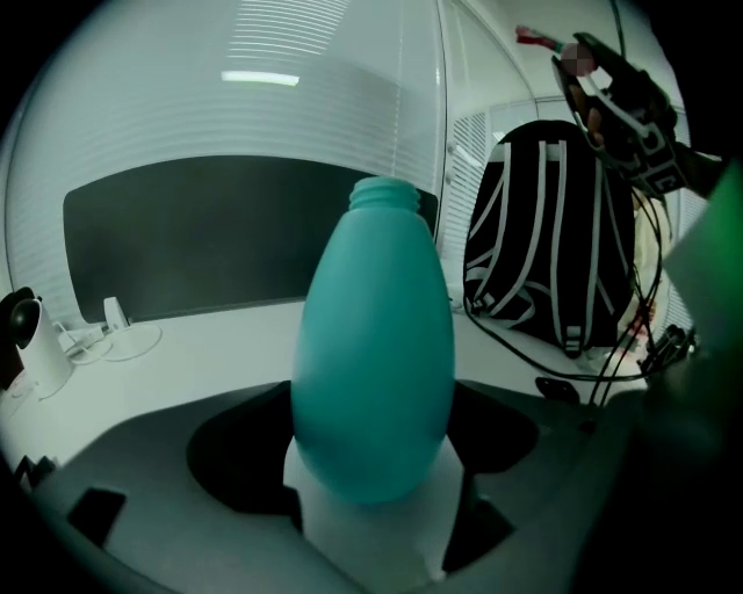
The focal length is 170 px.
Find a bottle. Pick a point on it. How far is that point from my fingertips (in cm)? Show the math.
Where the fingertips would meet: at (383, 377), depth: about 11.0 cm
Bottle: at (373, 382), depth: about 5.5 cm
Ahead = object depth - fingertip depth = 5.5 - 11.0 = -5.5 cm
Right of the fingertips: about -0.7 cm
Down from the fingertips: about -2.5 cm
Total distance = sqrt(ahead^2 + right^2 + down^2) = sqrt((-5.5)^2 + (-0.7)^2 + (-2.5)^2) = 6.1 cm
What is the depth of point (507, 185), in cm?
22.9
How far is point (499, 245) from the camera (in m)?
0.268
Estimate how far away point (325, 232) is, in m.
0.301
